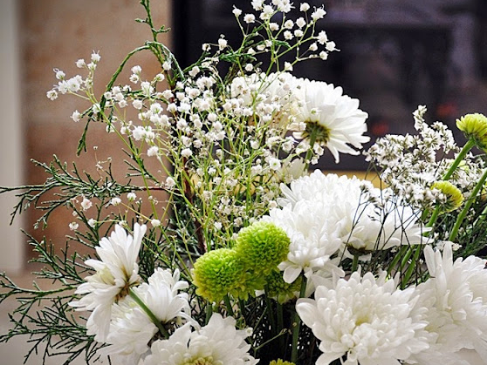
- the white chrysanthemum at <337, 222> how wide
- 10 cm.
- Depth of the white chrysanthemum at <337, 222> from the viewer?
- 77 cm.
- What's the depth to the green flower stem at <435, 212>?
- 78 cm.
